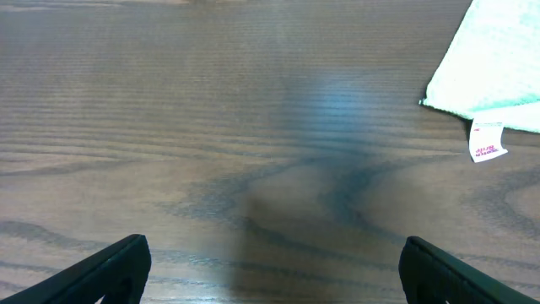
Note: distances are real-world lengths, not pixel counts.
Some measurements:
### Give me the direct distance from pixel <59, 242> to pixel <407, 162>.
0.264 m

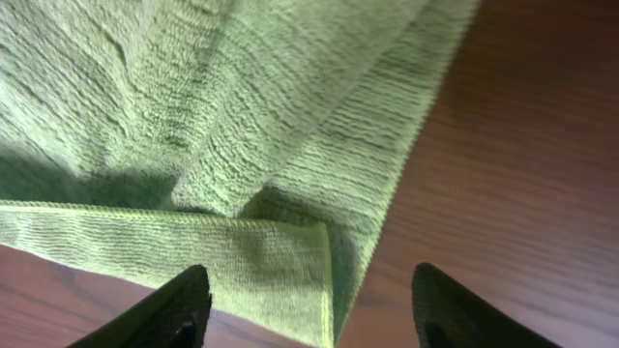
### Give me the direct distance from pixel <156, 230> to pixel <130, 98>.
0.062 m

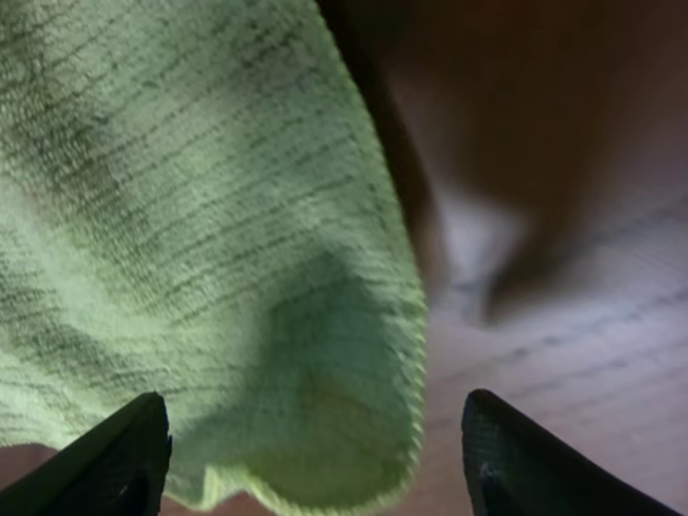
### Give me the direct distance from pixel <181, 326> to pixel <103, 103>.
0.064 m

